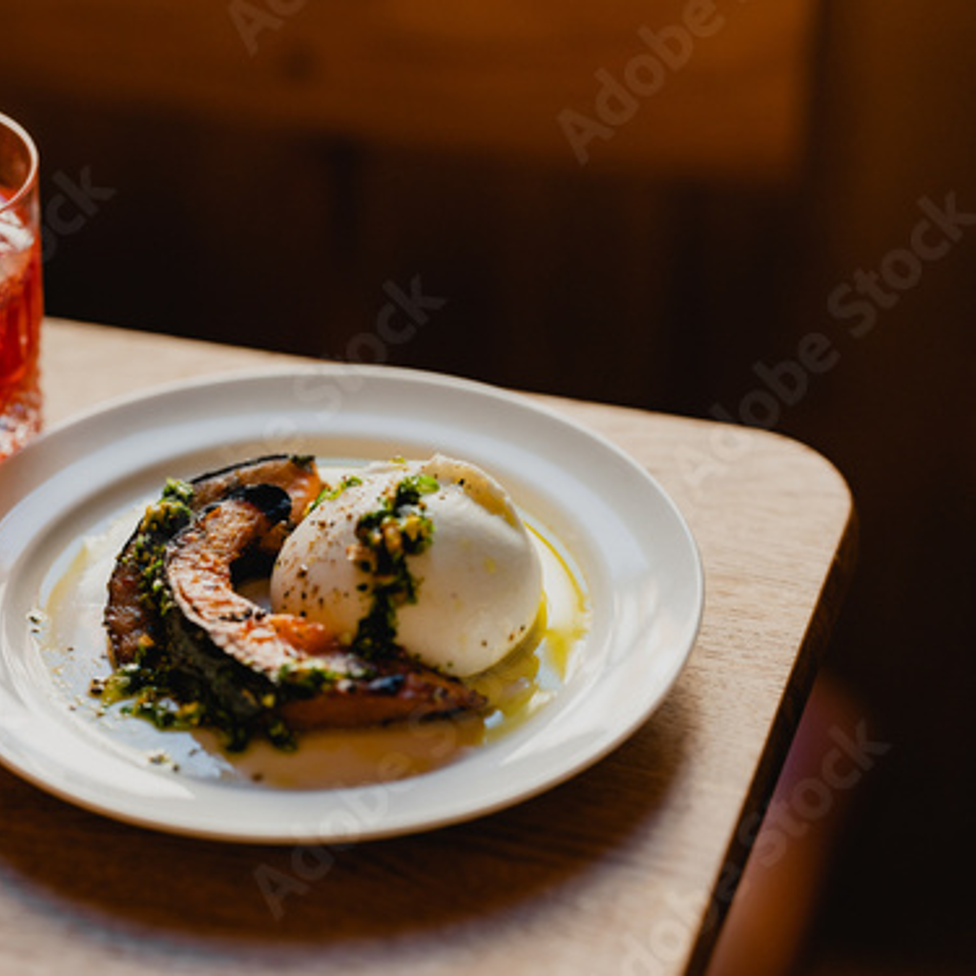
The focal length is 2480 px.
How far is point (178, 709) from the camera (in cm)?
66.9
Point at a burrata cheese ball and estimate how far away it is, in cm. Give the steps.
Position in the image: (438, 571)
Edge pixels: (287, 542), (542, 584)
Size in the image = √((542 - 287)² + (584 - 542)²) = 258 px
Physical size ≈ 7.1 cm
Distance from the camera = focal length × physical size / size in the image = 2480 × 7.1 / 258 = 68.2 cm
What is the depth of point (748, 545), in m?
0.76
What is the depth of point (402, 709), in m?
0.65
